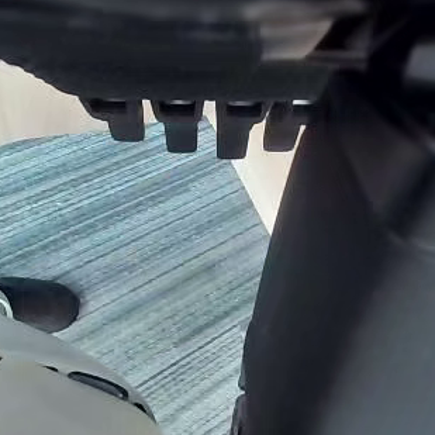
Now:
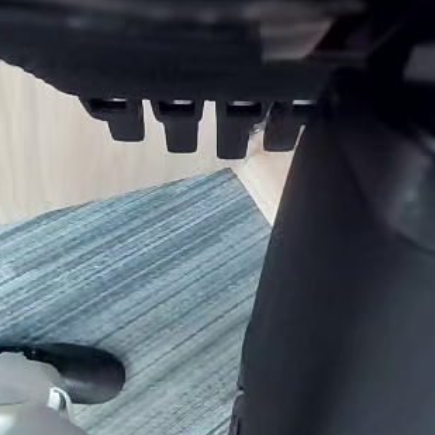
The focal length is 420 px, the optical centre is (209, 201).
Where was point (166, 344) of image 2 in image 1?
[124, 286]
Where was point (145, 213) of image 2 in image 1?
[114, 155]
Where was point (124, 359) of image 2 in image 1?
[81, 297]
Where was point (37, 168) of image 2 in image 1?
out of view
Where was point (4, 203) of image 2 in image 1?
out of view
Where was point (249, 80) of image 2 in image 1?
on the gripper
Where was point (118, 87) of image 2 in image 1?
on the gripper
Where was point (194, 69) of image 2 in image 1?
on the gripper
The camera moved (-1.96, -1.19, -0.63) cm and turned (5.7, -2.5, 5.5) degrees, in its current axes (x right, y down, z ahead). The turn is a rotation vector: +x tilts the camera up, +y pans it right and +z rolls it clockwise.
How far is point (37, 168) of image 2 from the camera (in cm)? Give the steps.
Same point in image 1: out of view, so can't triangulate
Estimated depth ≈ 43.0 cm
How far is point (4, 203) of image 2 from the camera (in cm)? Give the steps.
Same point in image 1: out of view, so can't triangulate
Estimated depth ≈ 48.2 cm
